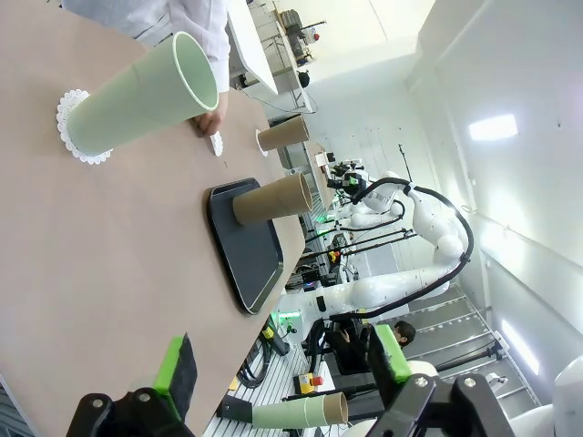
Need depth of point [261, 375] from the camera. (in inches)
38.1
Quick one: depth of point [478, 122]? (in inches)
119.5
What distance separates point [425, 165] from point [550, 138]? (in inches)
113.0
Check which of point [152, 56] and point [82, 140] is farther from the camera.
point [82, 140]
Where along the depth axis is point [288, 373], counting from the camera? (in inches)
46.0
